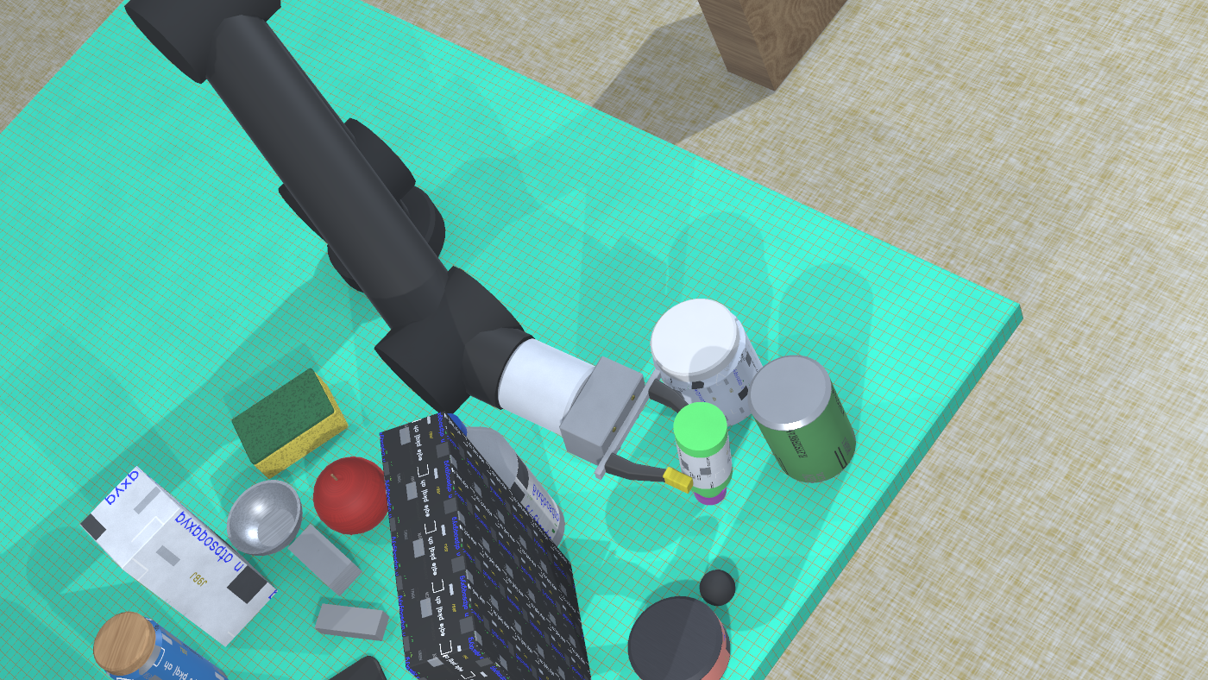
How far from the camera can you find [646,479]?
1.564 metres

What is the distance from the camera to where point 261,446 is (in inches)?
70.80

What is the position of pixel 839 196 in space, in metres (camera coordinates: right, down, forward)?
(0.368, -0.225, 2.829)

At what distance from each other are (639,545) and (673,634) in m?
0.119

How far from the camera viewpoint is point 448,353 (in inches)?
62.96

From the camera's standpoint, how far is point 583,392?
1.580 meters

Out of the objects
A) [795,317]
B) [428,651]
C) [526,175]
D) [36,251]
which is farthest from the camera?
[36,251]

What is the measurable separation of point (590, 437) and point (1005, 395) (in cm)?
115.6

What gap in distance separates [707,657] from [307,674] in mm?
402

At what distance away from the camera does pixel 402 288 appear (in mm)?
1610

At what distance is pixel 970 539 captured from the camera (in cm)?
246.4

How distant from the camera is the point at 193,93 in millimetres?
2157

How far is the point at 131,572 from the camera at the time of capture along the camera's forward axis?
1.597 meters

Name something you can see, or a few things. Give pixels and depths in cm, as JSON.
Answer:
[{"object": "block", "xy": [352, 622], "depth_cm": 168.6}, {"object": "box", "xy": [474, 566], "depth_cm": 136.0}]

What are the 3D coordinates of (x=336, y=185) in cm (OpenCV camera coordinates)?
(-23.8, -13.7, 160.8)

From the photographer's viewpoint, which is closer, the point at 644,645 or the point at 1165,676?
the point at 644,645

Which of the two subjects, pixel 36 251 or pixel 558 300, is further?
pixel 36 251

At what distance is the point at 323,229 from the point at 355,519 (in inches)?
11.08
